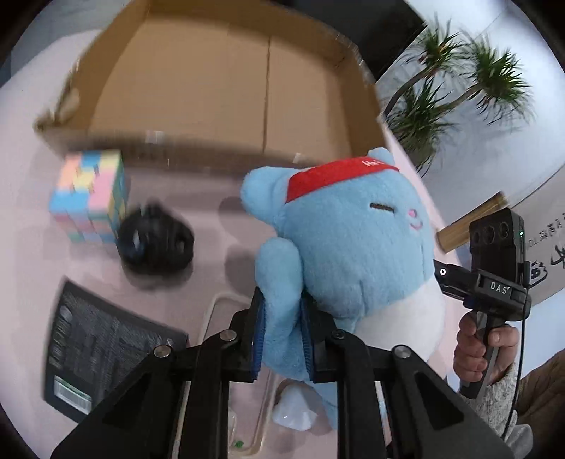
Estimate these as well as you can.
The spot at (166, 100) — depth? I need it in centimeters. It's about 17.4 centimeters away.
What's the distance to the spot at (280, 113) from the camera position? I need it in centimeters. Estimated at 25.2 centimeters.
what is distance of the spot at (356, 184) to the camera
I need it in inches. Approximately 3.7 inches.
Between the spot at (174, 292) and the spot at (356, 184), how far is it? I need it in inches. approx 5.6 inches
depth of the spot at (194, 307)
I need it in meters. It's about 0.148 meters away.
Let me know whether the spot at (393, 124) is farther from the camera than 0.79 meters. yes
